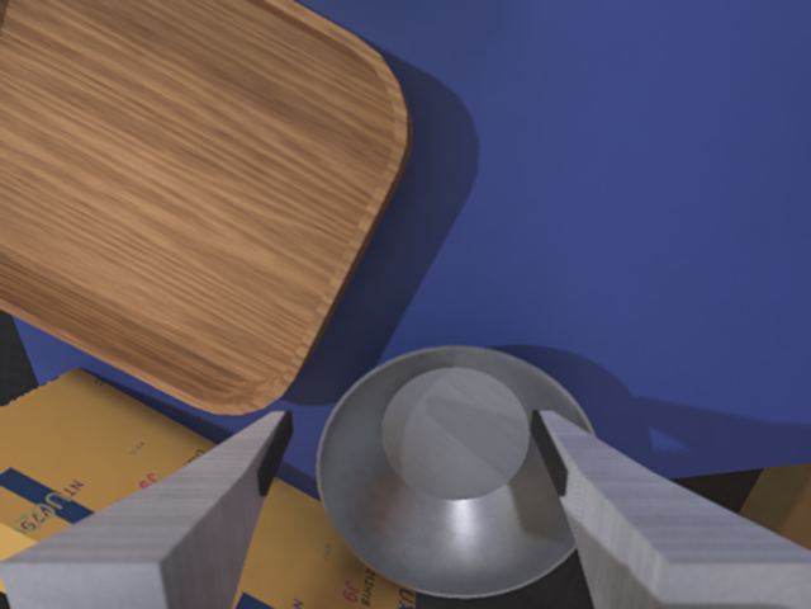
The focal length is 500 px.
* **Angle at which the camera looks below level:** 75 deg
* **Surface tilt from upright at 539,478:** 38 deg
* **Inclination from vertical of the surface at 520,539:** 31 deg
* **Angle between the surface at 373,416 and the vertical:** 40 deg
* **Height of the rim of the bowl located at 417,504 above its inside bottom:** 1.1 inches
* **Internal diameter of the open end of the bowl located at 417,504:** 3.4 inches
